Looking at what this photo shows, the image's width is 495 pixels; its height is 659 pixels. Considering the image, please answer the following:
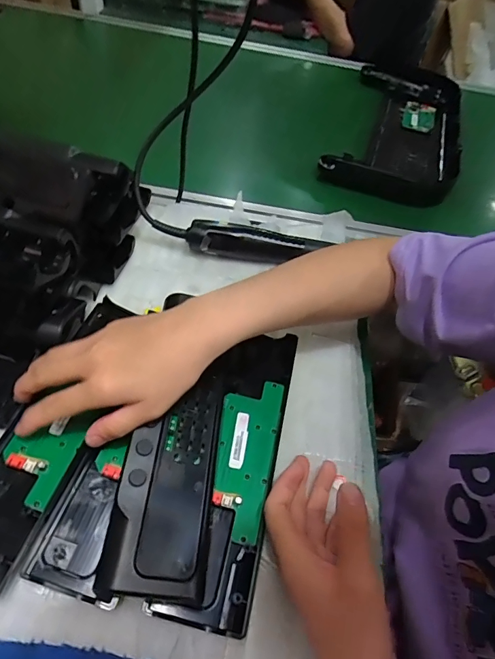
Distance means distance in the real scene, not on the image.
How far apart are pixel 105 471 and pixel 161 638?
11.7 centimetres

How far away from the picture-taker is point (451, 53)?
137.3cm

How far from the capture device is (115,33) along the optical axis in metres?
0.97

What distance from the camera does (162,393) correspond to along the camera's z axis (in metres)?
0.30

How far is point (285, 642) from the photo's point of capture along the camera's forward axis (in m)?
0.27

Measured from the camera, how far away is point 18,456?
31.0 centimetres

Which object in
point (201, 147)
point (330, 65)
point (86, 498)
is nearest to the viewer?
point (86, 498)

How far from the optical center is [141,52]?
1.01 m

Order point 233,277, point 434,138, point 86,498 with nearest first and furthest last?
1. point 86,498
2. point 233,277
3. point 434,138

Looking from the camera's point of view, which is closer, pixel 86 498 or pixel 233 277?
pixel 86 498

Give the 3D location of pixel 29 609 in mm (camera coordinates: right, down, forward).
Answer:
(-142, 182, 268)

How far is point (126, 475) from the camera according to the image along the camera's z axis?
29.1cm

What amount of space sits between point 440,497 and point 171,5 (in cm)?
117.4

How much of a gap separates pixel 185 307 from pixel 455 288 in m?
0.21

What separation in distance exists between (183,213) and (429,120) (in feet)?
1.73

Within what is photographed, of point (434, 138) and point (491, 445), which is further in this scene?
point (434, 138)

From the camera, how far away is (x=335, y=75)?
3.063 ft

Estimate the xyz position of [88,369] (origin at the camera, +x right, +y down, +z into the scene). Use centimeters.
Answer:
(-11.6, 2.9, 30.2)

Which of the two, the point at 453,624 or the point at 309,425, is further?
the point at 309,425

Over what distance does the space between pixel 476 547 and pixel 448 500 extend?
34 millimetres

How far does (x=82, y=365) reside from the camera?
0.30 metres

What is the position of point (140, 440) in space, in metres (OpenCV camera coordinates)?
(-0.080, 0.083, 0.306)

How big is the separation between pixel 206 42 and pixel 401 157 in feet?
1.86
